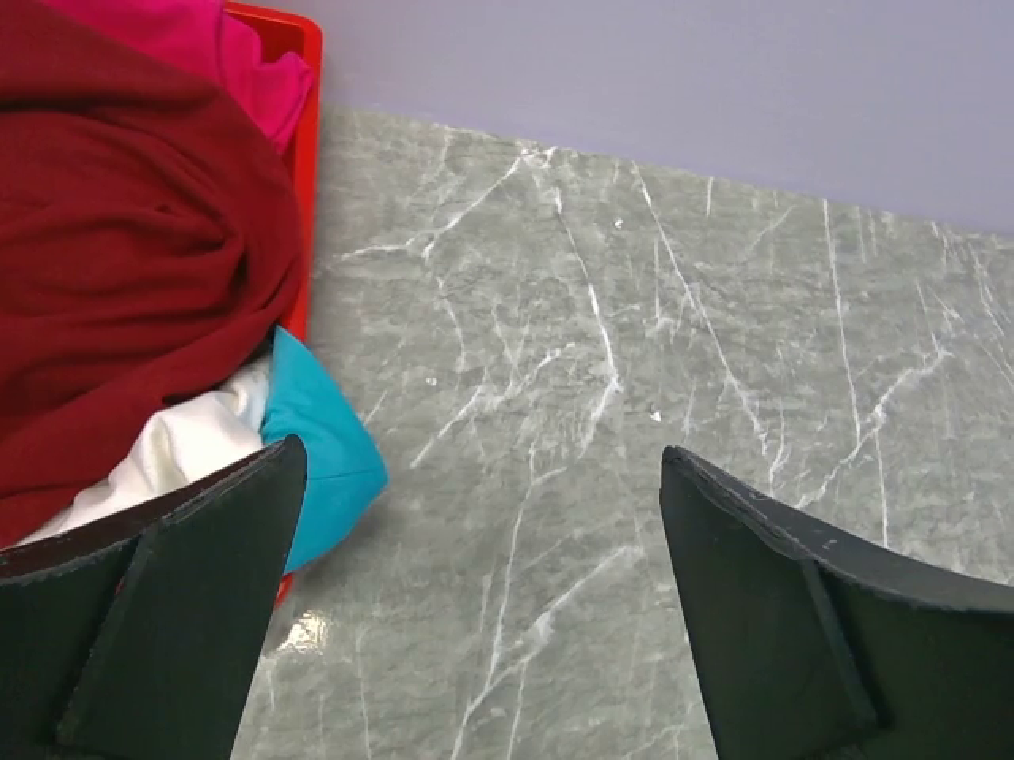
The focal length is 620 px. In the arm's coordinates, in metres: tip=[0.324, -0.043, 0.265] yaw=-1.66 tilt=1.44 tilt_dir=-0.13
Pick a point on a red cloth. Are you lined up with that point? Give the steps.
Red cloth: at (149, 214)
Where the gripper would land if it went straight down: (370, 634)
Gap right in the image ≈ -0.146 m
Gap up in the image ≈ 0.172 m
Image right, in the arm's axes = (cos(yaw), sin(yaw)) = (cos(-1.66), sin(-1.66)) = (-0.089, -0.996)
Image up, in the arm's axes = (-sin(yaw), cos(yaw)) = (0.996, -0.089)
Move = gap right × image right + gap up × image up = -0.146 × (-0.089, -0.996) + 0.172 × (0.996, -0.089) = (0.184, 0.130) m
Goal = tip + move = (0.324, -0.043) + (0.184, 0.130) = (0.508, 0.087) m
Distance to move = √(0.184² + 0.130²) = 0.225 m
Lined up (within 0.02 m)? 0.225 ≥ 0.02, so no
